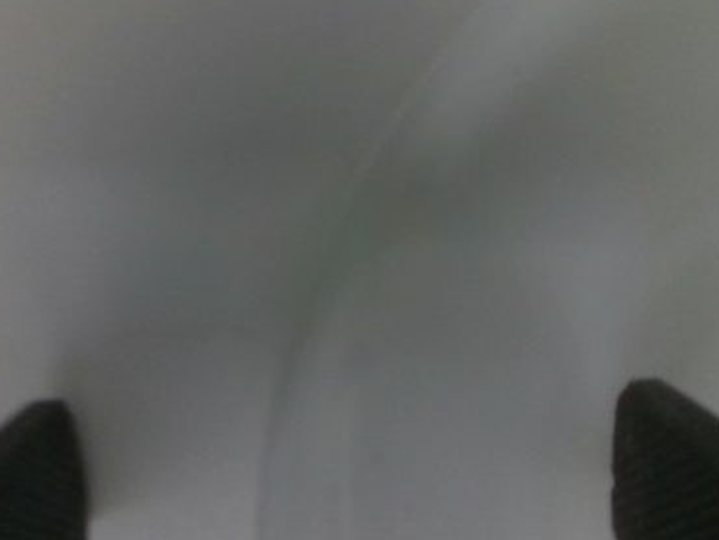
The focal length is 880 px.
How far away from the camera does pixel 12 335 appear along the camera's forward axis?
12.1 centimetres

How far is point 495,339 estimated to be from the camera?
125 mm

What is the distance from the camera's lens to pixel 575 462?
130 millimetres

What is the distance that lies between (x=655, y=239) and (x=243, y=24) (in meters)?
0.065

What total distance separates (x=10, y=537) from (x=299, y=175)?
56mm

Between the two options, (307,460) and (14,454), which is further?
(307,460)

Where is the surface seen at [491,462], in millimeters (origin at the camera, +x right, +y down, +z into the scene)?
(19, 27, 128)

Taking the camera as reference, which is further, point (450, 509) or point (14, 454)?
point (450, 509)

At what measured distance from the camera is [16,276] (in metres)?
0.120

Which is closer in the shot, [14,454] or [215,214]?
[14,454]

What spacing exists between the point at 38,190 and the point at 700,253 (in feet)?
0.305

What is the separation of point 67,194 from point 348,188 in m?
0.038

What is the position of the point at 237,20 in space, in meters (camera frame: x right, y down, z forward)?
(-0.016, -0.033, 0.117)

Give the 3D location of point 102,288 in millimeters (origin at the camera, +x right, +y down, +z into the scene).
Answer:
(-35, 3, 121)

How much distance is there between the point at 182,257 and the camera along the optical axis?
121mm

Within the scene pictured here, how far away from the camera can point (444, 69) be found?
119mm

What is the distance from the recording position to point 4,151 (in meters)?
0.117

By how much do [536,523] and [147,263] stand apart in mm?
67

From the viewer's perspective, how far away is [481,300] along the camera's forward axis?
124 mm

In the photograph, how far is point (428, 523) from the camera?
0.127 m
